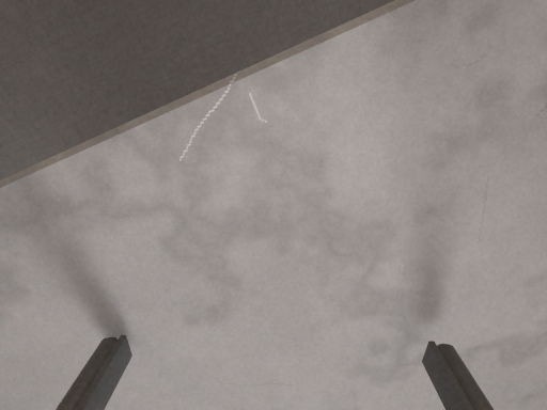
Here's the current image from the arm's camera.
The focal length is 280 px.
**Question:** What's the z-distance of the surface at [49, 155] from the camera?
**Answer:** 879 mm from the camera.

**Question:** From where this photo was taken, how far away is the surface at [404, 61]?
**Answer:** The camera is 71 mm from the surface at [404, 61].

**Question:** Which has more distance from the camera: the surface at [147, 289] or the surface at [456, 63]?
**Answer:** Probably the surface at [147, 289].

